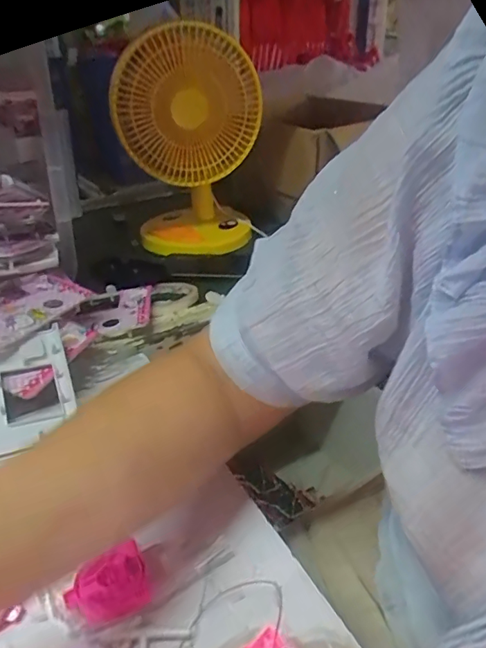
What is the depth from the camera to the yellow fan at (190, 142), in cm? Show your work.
Opposite edges: (185, 20), (185, 254)
Actual size parallel to the image plane ≈ 36.9 cm
Size in pixels = 254 - 20 = 234 px
Focal length ≈ 490 px
Distance = focal length × actual size / size in pixels = 490 × 36.9 / 234 = 77.3 cm
